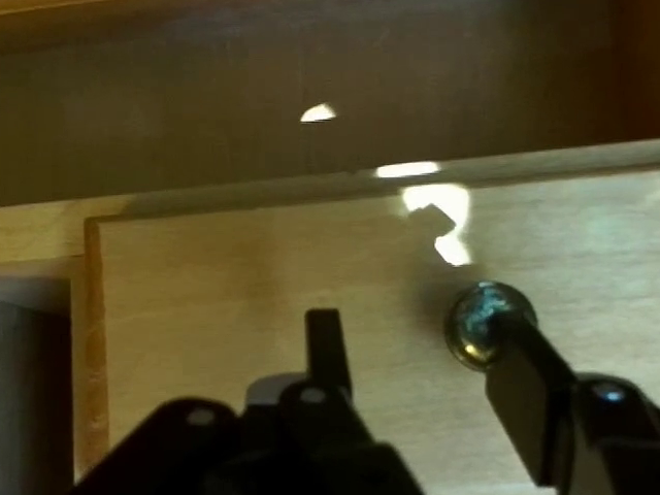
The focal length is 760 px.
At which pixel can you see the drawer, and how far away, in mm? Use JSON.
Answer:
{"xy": [381, 302], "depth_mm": 195}

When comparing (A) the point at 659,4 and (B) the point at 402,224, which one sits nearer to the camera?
(B) the point at 402,224

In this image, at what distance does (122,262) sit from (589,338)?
0.123m

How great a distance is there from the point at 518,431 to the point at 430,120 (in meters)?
0.239

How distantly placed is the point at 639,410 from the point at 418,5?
11.94 inches

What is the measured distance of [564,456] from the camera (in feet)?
0.449

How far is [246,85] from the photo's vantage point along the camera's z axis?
38.6 centimetres

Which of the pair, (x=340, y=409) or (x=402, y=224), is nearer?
(x=340, y=409)

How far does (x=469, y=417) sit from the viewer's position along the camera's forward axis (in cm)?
19.0

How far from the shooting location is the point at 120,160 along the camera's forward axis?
383mm

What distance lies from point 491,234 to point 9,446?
0.199m

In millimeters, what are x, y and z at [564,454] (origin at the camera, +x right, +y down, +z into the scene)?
(42, 37, 137)

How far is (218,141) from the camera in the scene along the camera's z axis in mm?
380

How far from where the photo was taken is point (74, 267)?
0.236 metres

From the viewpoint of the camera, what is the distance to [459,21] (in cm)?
38.6

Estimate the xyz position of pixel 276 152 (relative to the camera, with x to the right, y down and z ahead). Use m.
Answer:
(-0.027, -0.047, 0.376)

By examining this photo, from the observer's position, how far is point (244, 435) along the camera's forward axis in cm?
12.0

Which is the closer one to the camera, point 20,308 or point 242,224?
point 242,224
